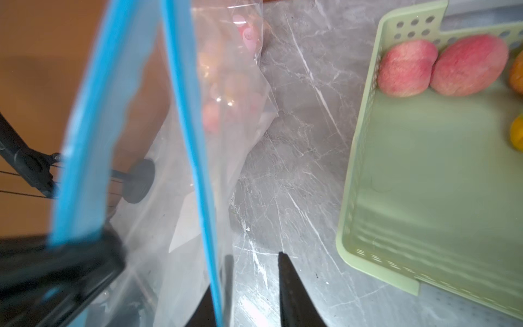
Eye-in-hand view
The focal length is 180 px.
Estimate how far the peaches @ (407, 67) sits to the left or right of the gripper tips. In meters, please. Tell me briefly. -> The off-center distance of the peaches @ (407, 67) from the gripper centerline is 0.190 meters right.
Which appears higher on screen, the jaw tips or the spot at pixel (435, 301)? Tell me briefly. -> The jaw tips are higher in the image.
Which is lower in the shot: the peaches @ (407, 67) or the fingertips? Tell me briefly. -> In the shot, the fingertips appear lower than the peaches @ (407, 67).
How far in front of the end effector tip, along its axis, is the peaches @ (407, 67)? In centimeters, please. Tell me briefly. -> The peaches @ (407, 67) lies ahead of the gripper tips, along the gripper axis, by 19.4 centimeters.
